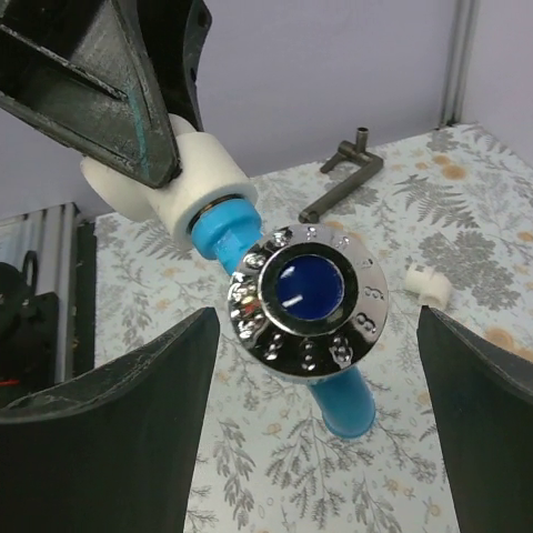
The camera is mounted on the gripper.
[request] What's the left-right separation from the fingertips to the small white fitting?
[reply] 13.1 centimetres to the right.
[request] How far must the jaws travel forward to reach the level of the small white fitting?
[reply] 23.4 centimetres.
